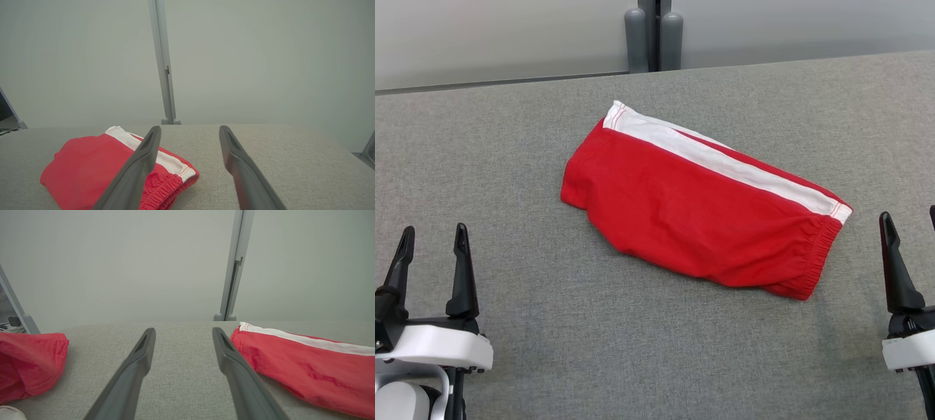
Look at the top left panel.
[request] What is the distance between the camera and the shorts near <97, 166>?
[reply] 23.9 centimeters
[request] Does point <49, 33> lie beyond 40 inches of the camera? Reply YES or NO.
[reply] NO
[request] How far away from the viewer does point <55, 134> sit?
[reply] 43.0 centimeters
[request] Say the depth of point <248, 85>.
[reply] 62.7 centimeters
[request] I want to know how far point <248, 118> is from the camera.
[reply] 69.7 centimeters
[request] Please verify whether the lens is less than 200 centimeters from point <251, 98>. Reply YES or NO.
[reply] YES
